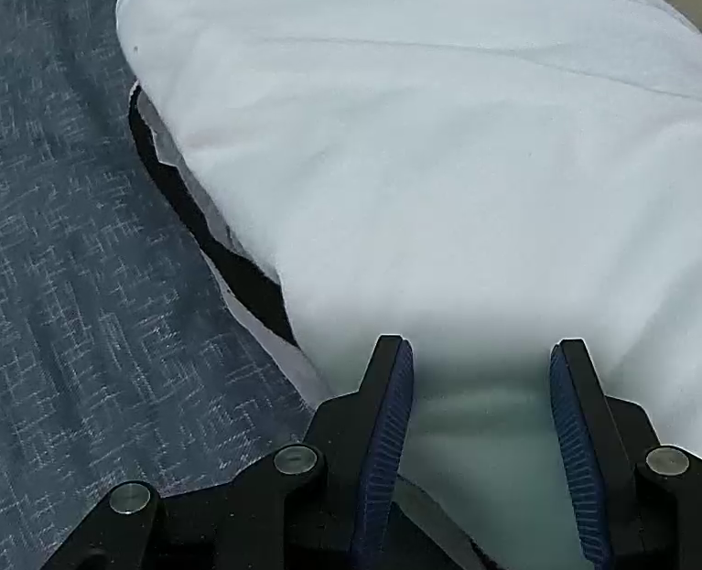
### How far away does the white garment at (477,147) sit from the point where this was shot?
I'd estimate 152 mm.

### In this picture, how far from the camera is the point at (274,131)?
It's roughly 172 mm from the lens.

### how far the point at (285,146) from the white garment at (477,147)
I'd say 58 mm.

### Could you figure out which of the point at (660,103) and the point at (268,34) is farther away?
The point at (268,34) is the farther one.

### Out of the point at (522,349) and the point at (242,265), which is closer in?
The point at (522,349) sits closer.

### The point at (139,243) is how far from the camera?
It's 282 mm away.

### Please report the distance between the lens and the point at (285,146).
Depth: 168 mm.

